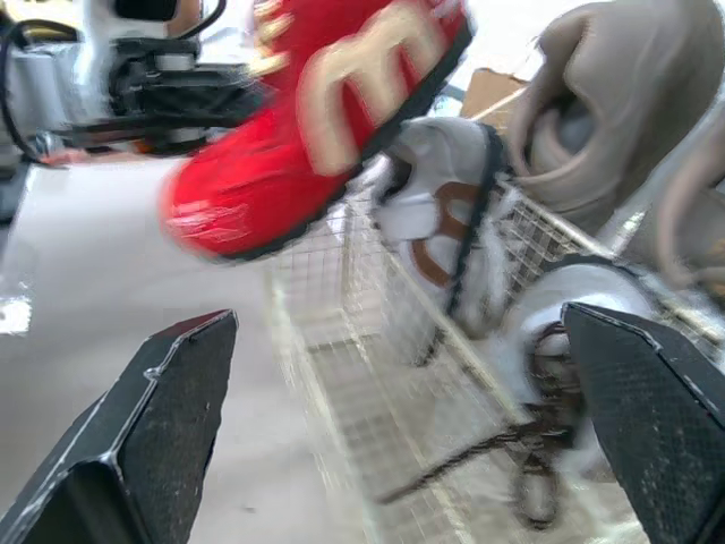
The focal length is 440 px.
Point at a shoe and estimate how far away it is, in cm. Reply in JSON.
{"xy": [617, 91], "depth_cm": 19.4}
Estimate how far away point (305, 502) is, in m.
0.275
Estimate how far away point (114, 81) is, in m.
0.237
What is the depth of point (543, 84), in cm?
23.5
